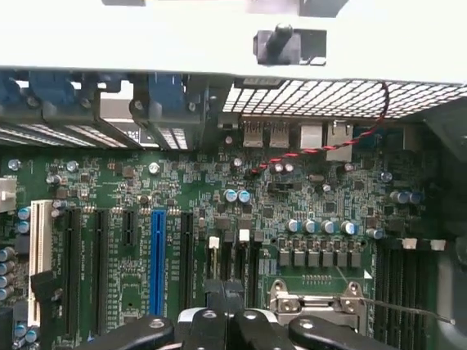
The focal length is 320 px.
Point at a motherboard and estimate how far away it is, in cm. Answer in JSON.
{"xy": [133, 230], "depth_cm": 22.4}
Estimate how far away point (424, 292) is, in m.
0.237
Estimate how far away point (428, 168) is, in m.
0.239
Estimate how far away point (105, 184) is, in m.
0.233
